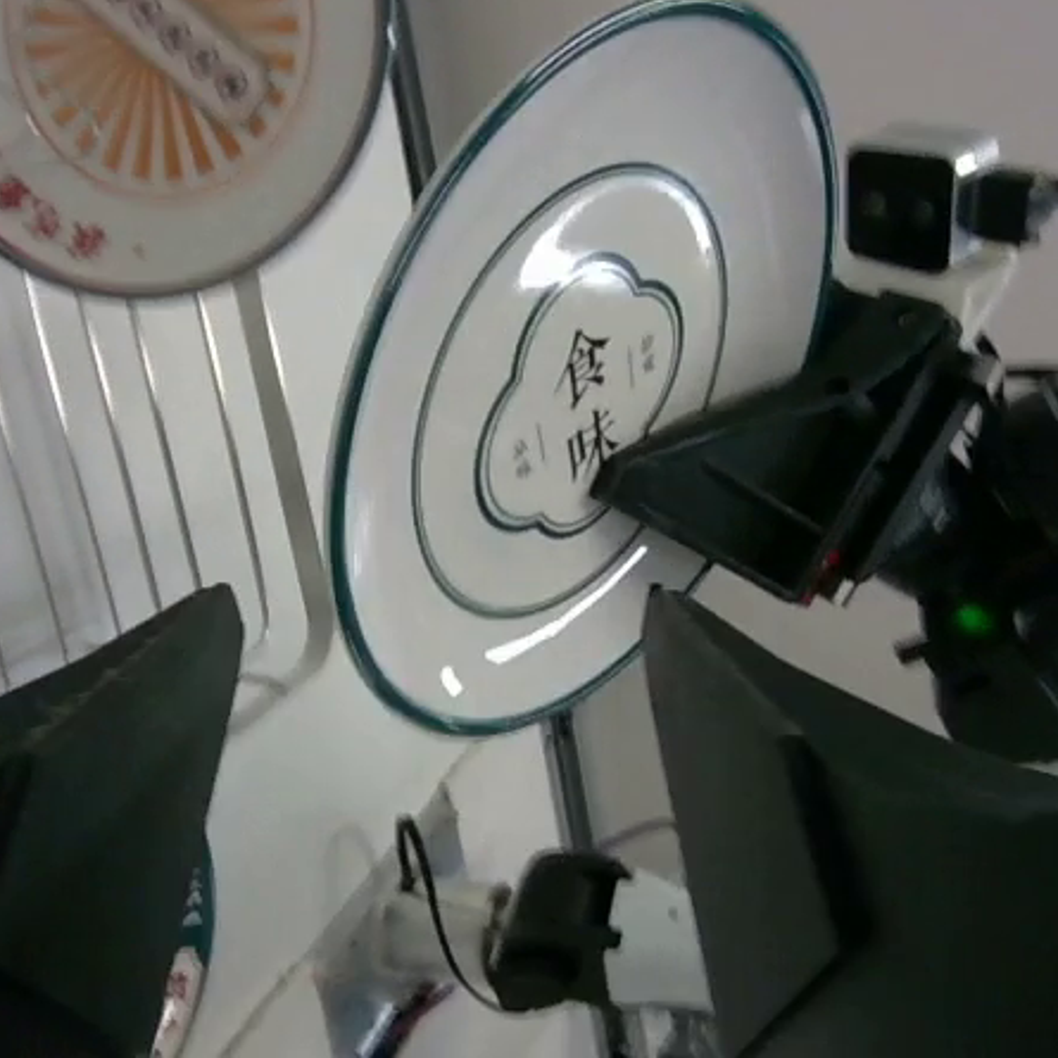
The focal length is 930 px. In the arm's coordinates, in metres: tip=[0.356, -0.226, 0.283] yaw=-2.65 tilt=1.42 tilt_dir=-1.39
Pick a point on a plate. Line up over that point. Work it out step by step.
Plate: at (131, 96)
Where the gripper would land: left of the image
Gap right in the image ≈ 0.064 m
Gap up in the image ≈ 0.228 m
Image right, in the arm's axes = (cos(yaw), sin(yaw)) = (cos(-2.65), sin(-2.65)) = (-0.882, -0.472)
Image up, in the arm's axes = (-sin(yaw), cos(yaw)) = (0.472, -0.882)
Move = gap right * image right + gap up * image up = 0.064 * (-0.882, -0.472) + 0.228 * (0.472, -0.882) = (0.051, -0.231) m
New position = tip + move = (0.356, -0.226) + (0.051, -0.231) = (0.407, -0.457) m
Distance to move = sqrt(0.051^2 + (-0.231)^2) = 0.237 m
Lined up before the move (within 0.02 m)? 0.237 >= 0.02, so no
